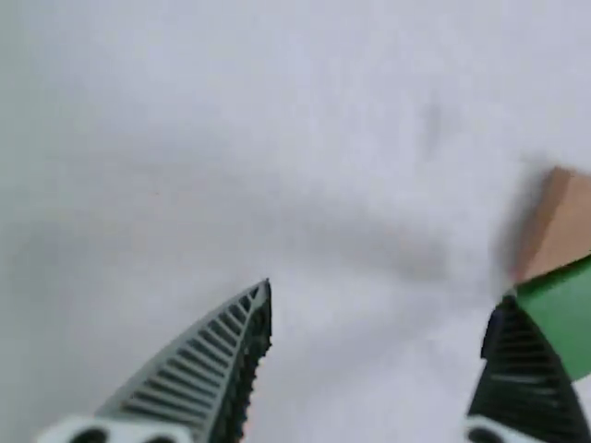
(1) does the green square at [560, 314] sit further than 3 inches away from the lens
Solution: yes
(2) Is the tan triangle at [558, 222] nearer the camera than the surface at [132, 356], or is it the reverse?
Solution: the tan triangle at [558, 222]
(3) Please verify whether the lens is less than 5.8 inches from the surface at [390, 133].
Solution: yes
